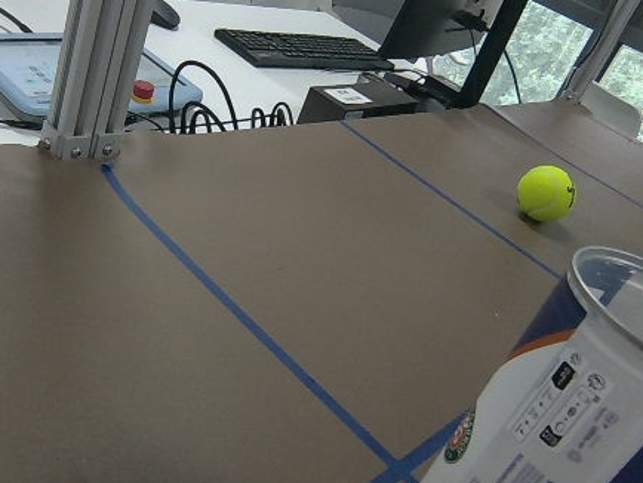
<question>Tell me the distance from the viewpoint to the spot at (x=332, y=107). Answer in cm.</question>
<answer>107.7 centimeters</answer>
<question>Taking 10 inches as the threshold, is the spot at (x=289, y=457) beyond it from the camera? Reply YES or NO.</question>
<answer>YES</answer>
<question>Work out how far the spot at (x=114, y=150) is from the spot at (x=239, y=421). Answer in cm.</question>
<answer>30.4 centimeters</answer>
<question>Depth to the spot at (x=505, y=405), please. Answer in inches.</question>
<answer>11.0 inches</answer>
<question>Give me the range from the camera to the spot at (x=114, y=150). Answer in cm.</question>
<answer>61.5 centimeters</answer>
